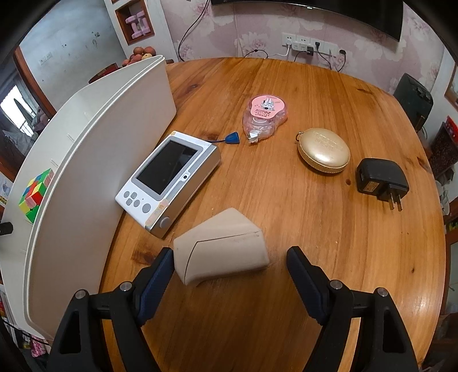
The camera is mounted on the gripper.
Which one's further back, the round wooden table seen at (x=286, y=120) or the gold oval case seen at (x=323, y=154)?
round wooden table
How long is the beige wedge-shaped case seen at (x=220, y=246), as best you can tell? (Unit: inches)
2.4
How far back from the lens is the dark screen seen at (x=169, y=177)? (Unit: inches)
5.4
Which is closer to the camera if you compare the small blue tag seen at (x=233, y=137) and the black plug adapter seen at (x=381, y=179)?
black plug adapter
